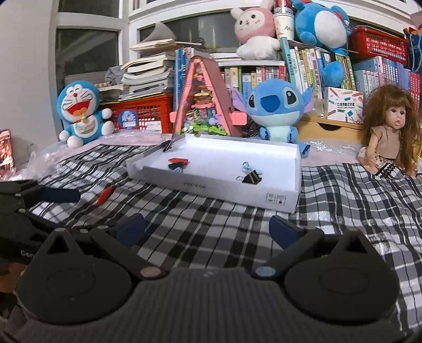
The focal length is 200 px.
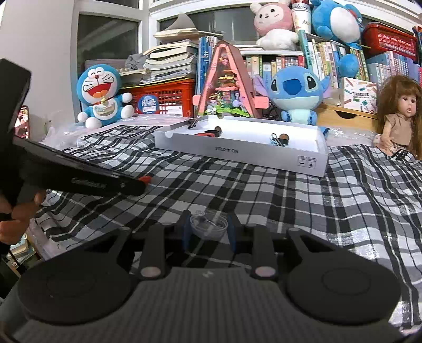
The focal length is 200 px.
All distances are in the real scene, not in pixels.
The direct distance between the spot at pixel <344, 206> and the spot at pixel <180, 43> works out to 64.6 cm.
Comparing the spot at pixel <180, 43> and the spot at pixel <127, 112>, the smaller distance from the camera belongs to the spot at pixel <180, 43>.
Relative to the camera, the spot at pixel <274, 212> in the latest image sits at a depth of 18.2 cm.
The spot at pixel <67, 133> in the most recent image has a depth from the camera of 47.7 cm.
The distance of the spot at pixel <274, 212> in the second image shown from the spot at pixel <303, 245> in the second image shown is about 11.8 cm.
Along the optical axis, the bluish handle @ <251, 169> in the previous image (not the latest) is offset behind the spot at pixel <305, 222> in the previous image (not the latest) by 13.2 cm.
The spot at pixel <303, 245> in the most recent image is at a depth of 6.8 cm.
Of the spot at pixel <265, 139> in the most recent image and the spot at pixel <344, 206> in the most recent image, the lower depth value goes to the spot at pixel <344, 206> in the most recent image.
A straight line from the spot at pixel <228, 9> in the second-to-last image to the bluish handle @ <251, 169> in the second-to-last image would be 71.3 cm long.
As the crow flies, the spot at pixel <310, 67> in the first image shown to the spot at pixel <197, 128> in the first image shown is 40.2 cm.
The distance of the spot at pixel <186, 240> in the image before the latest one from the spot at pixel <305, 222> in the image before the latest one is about 15.3 cm.
